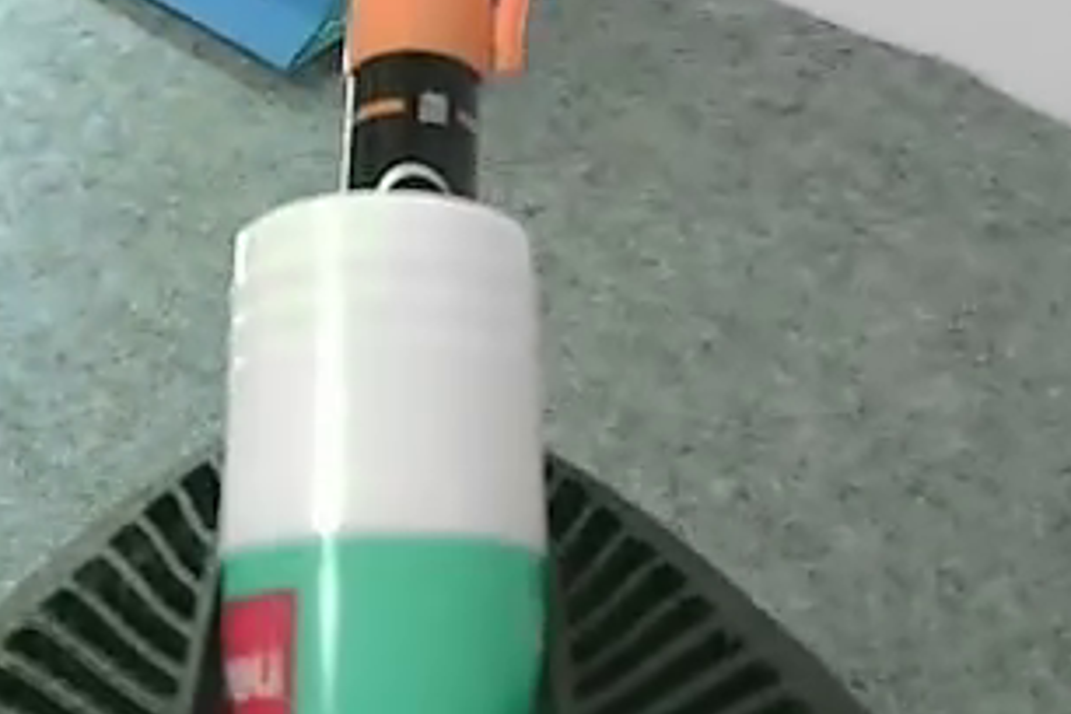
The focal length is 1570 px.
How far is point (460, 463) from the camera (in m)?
0.11
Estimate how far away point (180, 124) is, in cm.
48.7
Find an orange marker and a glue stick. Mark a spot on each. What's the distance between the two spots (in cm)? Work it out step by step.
Orange marker: pixel (439, 22), depth ≈ 12.0 cm
Glue stick: pixel (383, 442), depth ≈ 10.9 cm
Offset in the image plane ≈ 3.0 cm
Depth offset = 12.0 − 10.9 = 1.1 cm
Total distance = √(offset in the image plane² + depth offset²) = √(3.0² + 1.1²) = 3.2 cm
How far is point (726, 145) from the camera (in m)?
0.47
